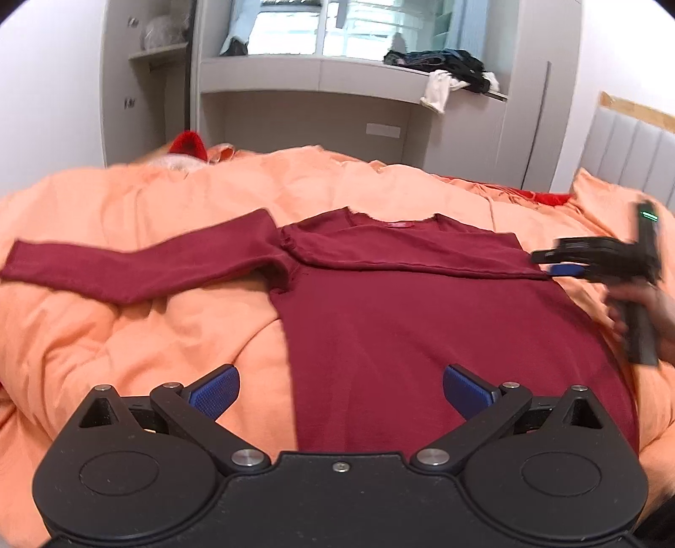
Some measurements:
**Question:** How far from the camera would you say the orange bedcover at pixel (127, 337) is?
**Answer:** Looks like 0.266m.

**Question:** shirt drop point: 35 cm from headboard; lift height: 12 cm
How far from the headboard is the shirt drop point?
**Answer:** The shirt drop point is 35 cm from the headboard.

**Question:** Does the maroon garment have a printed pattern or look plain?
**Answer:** The maroon garment looks plain, with no printed pattern.

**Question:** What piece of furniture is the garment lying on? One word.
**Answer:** Bed

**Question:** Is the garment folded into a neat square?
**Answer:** No, it is spread out with one sleeve stretched to the side.

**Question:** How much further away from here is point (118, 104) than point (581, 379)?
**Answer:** Looks like 1.066m.

